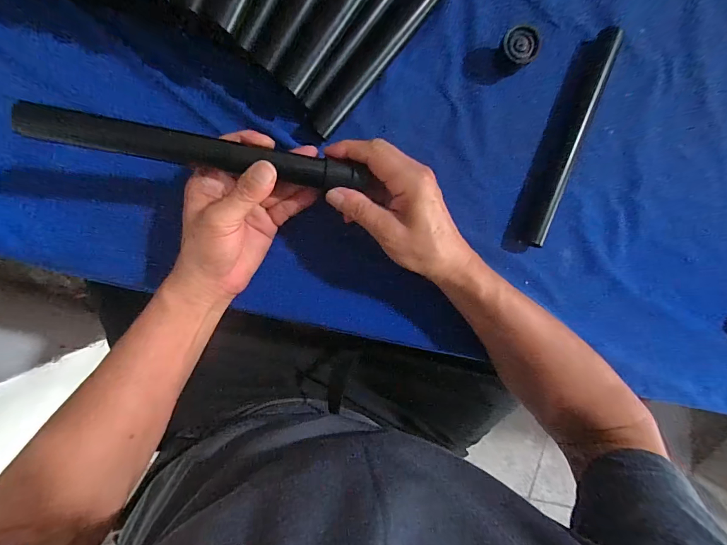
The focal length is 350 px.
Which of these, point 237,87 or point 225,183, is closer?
point 225,183

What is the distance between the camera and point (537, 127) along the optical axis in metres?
0.354

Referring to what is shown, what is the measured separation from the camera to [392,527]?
20.6cm

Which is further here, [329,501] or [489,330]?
[489,330]

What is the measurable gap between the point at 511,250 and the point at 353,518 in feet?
0.930

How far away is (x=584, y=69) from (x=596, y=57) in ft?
0.040

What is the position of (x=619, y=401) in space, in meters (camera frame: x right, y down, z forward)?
(0.227, 0.114, 0.311)

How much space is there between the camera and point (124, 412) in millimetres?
267

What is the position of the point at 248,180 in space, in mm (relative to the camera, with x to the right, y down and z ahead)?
(-89, -71, 270)

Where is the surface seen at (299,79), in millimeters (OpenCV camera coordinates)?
(-56, -168, 305)

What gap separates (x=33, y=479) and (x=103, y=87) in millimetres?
333

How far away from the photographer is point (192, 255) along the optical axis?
28.7 cm

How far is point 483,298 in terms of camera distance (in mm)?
302

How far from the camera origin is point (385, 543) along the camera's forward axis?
196 mm

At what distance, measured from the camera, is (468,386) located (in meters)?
0.480

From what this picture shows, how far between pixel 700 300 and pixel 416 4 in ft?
1.643

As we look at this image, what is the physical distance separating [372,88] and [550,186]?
199mm

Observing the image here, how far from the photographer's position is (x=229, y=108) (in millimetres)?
342

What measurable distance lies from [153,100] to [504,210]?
36.9cm

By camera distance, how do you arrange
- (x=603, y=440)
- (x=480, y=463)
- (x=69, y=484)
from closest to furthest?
(x=69, y=484) → (x=603, y=440) → (x=480, y=463)

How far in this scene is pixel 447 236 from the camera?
0.941 ft

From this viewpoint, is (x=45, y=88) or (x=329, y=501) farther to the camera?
(x=45, y=88)

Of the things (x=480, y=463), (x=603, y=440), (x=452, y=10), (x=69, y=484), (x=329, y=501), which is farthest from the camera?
(x=480, y=463)
